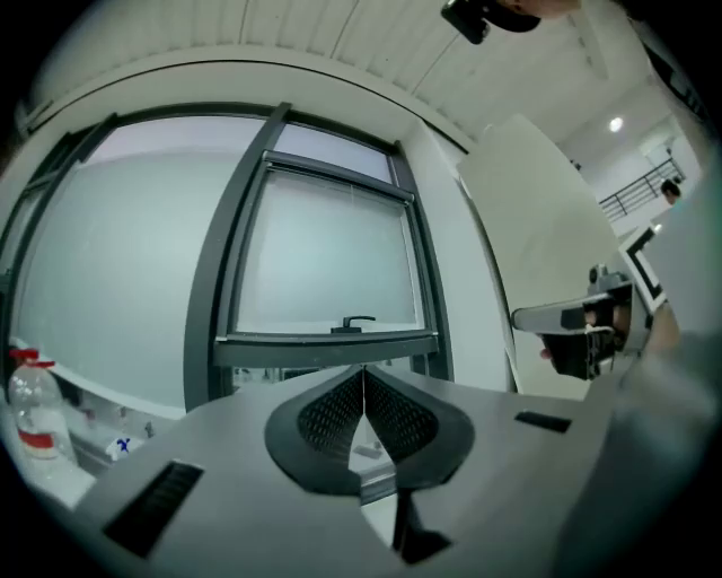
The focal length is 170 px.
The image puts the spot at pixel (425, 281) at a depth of 78.4 cm.
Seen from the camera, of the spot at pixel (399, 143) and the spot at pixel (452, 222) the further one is the spot at pixel (399, 143).
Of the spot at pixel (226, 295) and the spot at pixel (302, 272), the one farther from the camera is the spot at pixel (302, 272).
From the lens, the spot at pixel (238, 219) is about 49.9 cm away.
